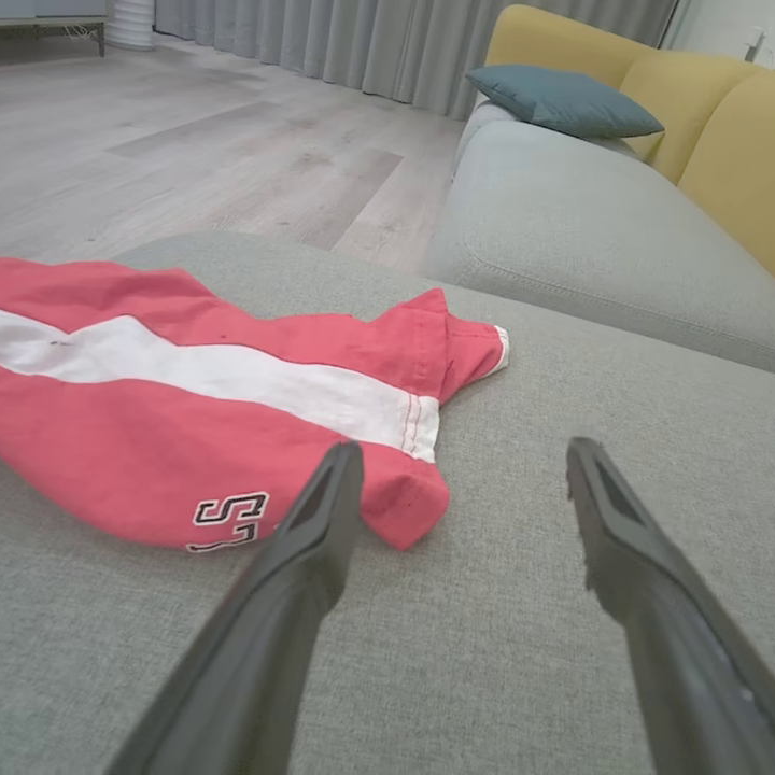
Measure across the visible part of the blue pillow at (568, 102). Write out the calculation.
Real size ≈ 65.7 cm
Edges: (469, 73), (663, 130)
Apparent size = √((663 - 469)² + (130 - 73)²) = 202 px
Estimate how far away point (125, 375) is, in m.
0.212
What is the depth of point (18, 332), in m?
0.213
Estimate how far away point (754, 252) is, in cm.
104.1
